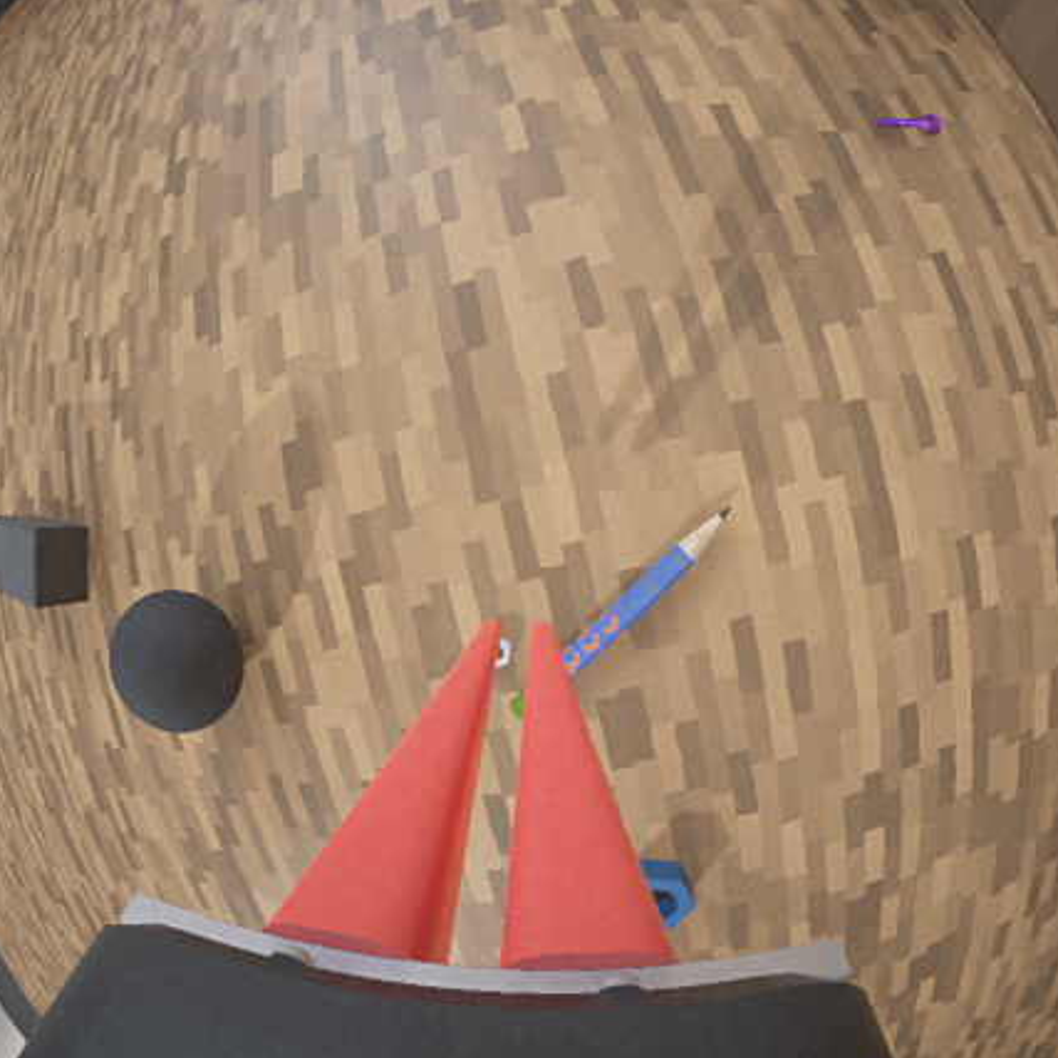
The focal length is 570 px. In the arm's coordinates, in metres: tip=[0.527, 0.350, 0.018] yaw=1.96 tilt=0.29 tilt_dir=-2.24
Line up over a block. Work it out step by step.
Block: pixel (38, 558)
Going straight down, the gripper lands at: (537, 608)
Gap right in the image ≈ -0.236 m
Gap up in the image ≈ 0.009 m
Image right, in the arm's axes = (cos(yaw), sin(yaw)) = (cos(1.96), sin(1.96)) = (-0.379, 0.925)
Image up, in the arm's axes = (-sin(yaw), cos(yaw)) = (-0.925, -0.379)
Move = gap right × image right + gap up × image up = -0.236 × (-0.379, 0.925) + 0.009 × (-0.925, -0.379) = (0.081, -0.222) m
Target = tip + move = (0.527, 0.350) + (0.081, -0.222) = (0.608, 0.128) m
Length of the move = √(0.081² + (-0.222)²) = 0.236 m
Lined up before moving (within 0.02 m)? 0.236 ≥ 0.02, so no
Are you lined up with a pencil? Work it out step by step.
Pencil: pixel (633, 603)
Going straight down, the gripper lands at: (537, 608)
Gap right in the image ≈ 0.032 m
Gap up in the image ≈ 0.004 m
Image right, in the arm's axes = (cos(yaw), sin(yaw)) = (cos(1.96), sin(1.96)) = (-0.379, 0.925)
Image up, in the arm's axes = (-sin(yaw), cos(yaw)) = (-0.925, -0.379)
Move = gap right × image right + gap up × image up = 0.032 × (-0.379, 0.925) + 0.004 × (-0.925, -0.379) = (-0.016, 0.028) m
Target = tip + move = (0.527, 0.350) + (-0.016, 0.028) = (0.511, 0.378) m
Length of the move = √((-0.016)² + 0.028²) = 0.032 m
Lined up (within 0.02 m)? 0.032 ≥ 0.02, so no
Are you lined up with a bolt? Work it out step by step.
Bolt: pixel (925, 122)
Going straight down, the gripper lands at: (537, 608)
Gap right in the image ≈ 0.163 m
Gap up in the image ≈ 0.194 m
Image right, in the arm's axes = (cos(yaw), sin(yaw)) = (cos(1.96), sin(1.96)) = (-0.379, 0.925)
Image up, in the arm's axes = (-sin(yaw), cos(yaw)) = (-0.925, -0.379)
Move = gap right × image right + gap up × image up = 0.163 × (-0.379, 0.925) + 0.194 × (-0.925, -0.379) = (-0.241, 0.077) m
Target = tip + move = (0.527, 0.350) + (-0.241, 0.077) = (0.286, 0.427) m
Length of the move = √((-0.241)² + 0.077²) = 0.253 m
Lined up (within 0.02 m)? 0.253 ≥ 0.02, so no
